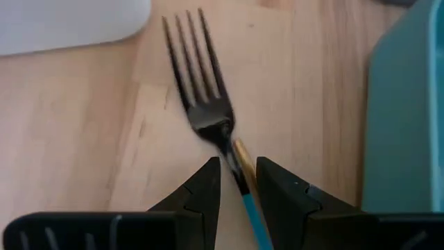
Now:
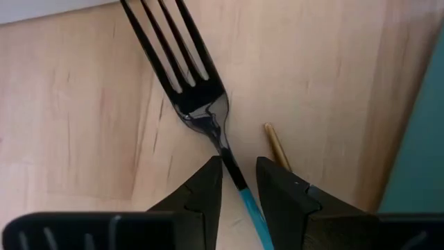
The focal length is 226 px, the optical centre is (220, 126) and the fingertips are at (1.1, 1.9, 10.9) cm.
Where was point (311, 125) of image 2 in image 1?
[276, 142]
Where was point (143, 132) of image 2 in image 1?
[123, 150]
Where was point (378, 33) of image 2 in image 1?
[320, 71]
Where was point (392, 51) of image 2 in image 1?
[333, 86]
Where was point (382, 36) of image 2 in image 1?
[323, 74]
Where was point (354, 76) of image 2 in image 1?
[307, 103]
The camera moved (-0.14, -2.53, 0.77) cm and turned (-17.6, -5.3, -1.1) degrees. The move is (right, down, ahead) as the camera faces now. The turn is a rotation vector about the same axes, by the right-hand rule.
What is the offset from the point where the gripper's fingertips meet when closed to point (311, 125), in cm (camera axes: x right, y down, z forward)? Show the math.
Same point in image 1: (276, 142)
Lens distortion: small
Without the rotation = (276, 142) rotated by (17.6, 5.3, 1.1) degrees = (301, 72)
Shift in y = 72 - 125 = -53 px
Pixels from centre = 72 - 126 = -54 px
Depth = (focal length * move down - pixels from centre * move ahead) / shift = (226 * (-2.53) - (-54) * 0.77) / (-53) = (-571.78 - (-41.58)) / (-53) = -530.2 / (-53) = 10.0 cm
Right of the camera = (x - centre x) * depth / focal length = (311 - 220) * 10.0 / 226 = 4.0 cm
Down from the camera = (y - centre y) * depth / focal length = (125 - 126) * 10.0 / 226 = 0.0 cm
Offset = (right, down, depth) - fingertips = (4.0, 0.0, 10.0) - (1.1, 1.9, 10.9) = (2.9, -1.9, -0.9) cm
Is that point where the fingertips would close? no
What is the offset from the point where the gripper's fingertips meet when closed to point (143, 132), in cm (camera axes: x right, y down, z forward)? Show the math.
Same point in image 1: (123, 150)
Lens distortion: small
Without the rotation = (123, 150) rotated by (17.6, 5.3, 1.1) degrees = (146, 79)
Shift in y = 79 - 132 = -53 px
Pixels from centre = 79 - 126 = -47 px
Depth = (focal length * move down - pixels from centre * move ahead) / shift = (226 * (-2.53) - (-47) * 0.77) / (-53) = (-571.78 - (-36.19)) / (-53) = -535.59 / (-53) = 10.1 cm
Right of the camera = (x - centre x) * depth / focal length = (143 - 220) * 10.1 / 226 = -3.4 cm
Down from the camera = (y - centre y) * depth / focal length = (132 - 126) * 10.1 / 226 = 0.3 cm
Offset = (right, down, depth) - fingertips = (-3.4, 0.3, 10.1) - (1.1, 1.9, 10.9) = (-4.5, -1.6, -0.8) cm
Is that point where the fingertips would close? maybe
